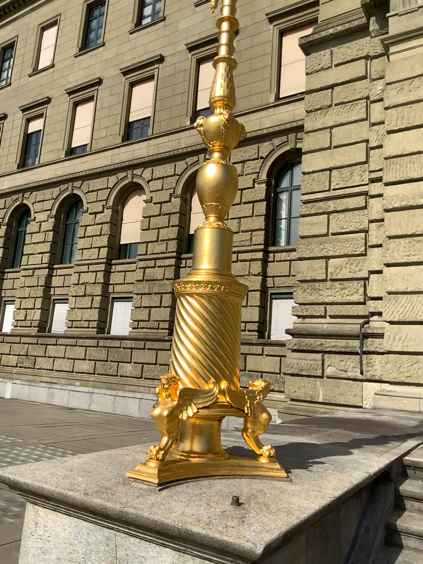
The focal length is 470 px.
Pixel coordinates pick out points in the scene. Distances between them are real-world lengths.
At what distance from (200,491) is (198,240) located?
129cm

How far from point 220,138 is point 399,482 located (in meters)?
2.67

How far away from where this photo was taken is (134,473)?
2.13 meters

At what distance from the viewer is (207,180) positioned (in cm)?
268

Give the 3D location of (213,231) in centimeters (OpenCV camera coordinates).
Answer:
(2, -25, 261)

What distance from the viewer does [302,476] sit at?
7.93 feet

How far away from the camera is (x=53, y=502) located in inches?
81.5

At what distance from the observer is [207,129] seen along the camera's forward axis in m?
2.77

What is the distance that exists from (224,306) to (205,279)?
18 cm

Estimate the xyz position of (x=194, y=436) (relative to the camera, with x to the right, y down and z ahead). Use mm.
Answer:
(-84, 801, 2342)

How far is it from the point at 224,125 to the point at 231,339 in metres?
1.25

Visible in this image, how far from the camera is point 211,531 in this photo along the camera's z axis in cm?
162

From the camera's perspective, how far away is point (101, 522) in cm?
195

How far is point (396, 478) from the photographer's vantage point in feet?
11.0

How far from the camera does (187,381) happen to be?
2.35 metres

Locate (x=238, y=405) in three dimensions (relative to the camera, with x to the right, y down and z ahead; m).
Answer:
(0.14, 0.67, 2.44)

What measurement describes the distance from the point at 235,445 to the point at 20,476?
42.6 inches

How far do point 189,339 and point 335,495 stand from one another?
992 millimetres
